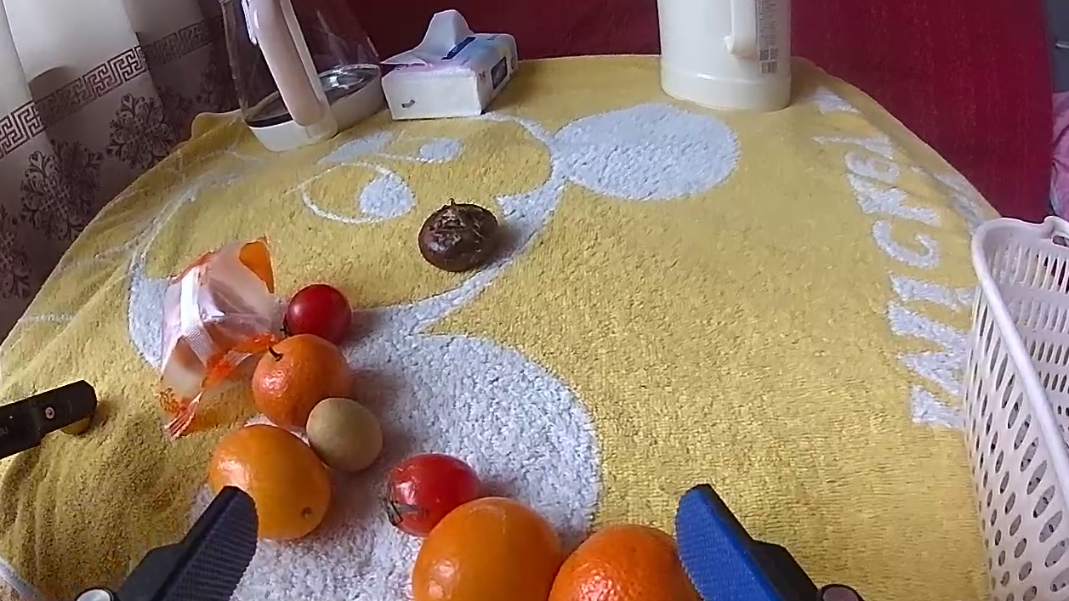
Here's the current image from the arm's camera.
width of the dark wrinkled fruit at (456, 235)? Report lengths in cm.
3.8 centimetres
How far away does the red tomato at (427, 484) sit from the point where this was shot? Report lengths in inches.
6.0 inches
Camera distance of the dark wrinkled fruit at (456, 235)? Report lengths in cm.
25.5 centimetres
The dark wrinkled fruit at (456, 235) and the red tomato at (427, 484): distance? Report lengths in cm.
14.1 centimetres
